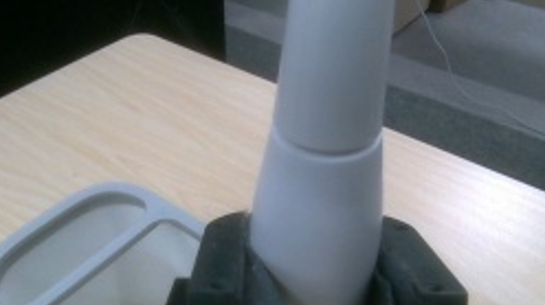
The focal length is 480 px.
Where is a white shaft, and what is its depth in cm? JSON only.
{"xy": [317, 194], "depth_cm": 7.9}
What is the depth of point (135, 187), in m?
0.205
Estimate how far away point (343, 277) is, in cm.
8.7
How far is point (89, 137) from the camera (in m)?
0.417
